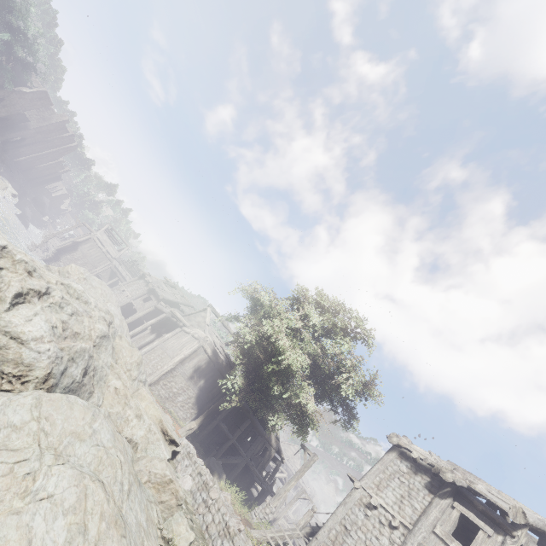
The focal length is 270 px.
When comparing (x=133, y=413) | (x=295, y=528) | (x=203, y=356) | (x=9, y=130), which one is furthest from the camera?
(x=9, y=130)

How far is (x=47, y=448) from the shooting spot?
482 cm

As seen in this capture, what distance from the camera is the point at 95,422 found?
5.98 m

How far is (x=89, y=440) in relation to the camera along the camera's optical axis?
17.7 feet

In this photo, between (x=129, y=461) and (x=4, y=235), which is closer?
(x=129, y=461)

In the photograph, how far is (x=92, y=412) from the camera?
20.1 ft

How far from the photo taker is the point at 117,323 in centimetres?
1709

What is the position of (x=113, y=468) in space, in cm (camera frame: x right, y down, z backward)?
(-306, 374, -522)

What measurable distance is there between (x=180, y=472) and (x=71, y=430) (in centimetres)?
630

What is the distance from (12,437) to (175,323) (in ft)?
76.9

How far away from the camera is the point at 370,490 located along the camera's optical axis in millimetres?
12586

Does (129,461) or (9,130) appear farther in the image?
(9,130)

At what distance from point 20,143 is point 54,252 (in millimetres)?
29965

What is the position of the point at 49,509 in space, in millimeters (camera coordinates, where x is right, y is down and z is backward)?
(-3062, 3237, -3732)

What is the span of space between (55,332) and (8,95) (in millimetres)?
56172

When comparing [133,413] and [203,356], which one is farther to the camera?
[203,356]

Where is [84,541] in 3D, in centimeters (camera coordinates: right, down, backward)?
(-255, 362, -368)

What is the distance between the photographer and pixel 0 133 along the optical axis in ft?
156

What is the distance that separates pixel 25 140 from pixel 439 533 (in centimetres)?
7619

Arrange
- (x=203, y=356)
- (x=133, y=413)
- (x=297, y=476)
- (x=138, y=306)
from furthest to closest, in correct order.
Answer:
1. (x=138, y=306)
2. (x=203, y=356)
3. (x=297, y=476)
4. (x=133, y=413)

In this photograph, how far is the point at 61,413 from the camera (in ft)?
18.1

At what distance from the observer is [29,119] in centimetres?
4966

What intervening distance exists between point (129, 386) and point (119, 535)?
6027 mm
